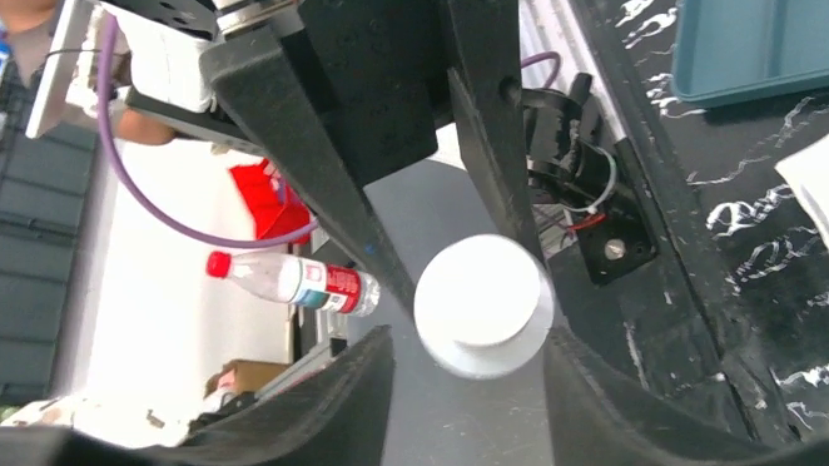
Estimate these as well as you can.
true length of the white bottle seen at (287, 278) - 23cm
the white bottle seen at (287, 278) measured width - 6cm
